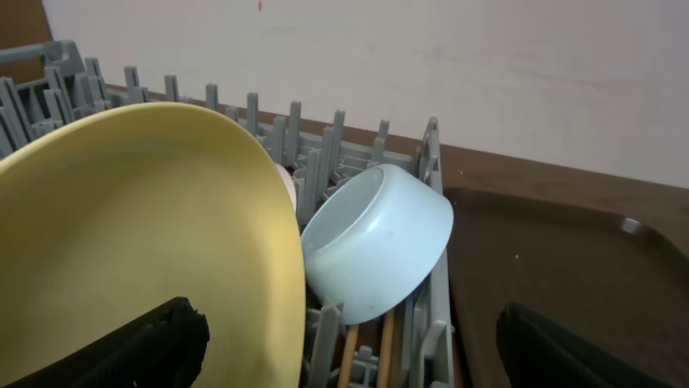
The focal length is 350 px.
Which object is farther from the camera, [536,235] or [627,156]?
[627,156]

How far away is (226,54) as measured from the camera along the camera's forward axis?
56.5 cm

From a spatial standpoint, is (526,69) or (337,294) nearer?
(337,294)

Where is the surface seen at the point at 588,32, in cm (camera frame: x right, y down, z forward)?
(34.6, -23.2, 49.7)

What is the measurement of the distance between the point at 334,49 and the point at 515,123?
0.319m

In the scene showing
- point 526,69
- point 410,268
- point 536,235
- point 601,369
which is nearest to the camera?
point 601,369

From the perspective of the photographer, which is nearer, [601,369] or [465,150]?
[601,369]

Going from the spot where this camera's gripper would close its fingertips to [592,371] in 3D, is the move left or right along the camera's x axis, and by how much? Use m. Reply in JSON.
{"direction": "right", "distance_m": 0.044}

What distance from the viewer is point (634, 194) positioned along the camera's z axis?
1.826 feet

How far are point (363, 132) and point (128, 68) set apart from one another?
0.345 m

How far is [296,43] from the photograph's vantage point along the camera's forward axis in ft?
1.790

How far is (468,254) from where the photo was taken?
1.209 ft

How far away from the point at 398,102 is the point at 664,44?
0.383 m

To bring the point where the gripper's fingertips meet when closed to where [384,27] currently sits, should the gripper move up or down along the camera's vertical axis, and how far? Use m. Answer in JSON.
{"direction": "up", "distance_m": 0.283}

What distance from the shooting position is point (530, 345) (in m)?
0.080

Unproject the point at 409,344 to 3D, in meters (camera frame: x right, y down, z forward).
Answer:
(0.033, 0.080, 0.187)

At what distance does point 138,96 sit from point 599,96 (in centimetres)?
66.4

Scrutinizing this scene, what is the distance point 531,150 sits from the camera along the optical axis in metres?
0.598

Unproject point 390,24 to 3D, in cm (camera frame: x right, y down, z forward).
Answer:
(6.4, -25.3, 51.8)

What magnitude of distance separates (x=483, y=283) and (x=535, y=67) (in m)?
0.373

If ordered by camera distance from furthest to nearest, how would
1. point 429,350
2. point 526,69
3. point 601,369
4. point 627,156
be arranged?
point 627,156, point 526,69, point 429,350, point 601,369

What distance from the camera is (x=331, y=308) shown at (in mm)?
205

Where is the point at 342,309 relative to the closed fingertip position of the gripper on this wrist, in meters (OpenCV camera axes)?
(-0.002, 0.037, 0.120)

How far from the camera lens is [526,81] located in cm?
54.0

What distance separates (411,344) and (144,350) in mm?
143

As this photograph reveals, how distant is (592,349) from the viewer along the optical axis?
0.067 m

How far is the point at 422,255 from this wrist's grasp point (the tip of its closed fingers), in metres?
0.118
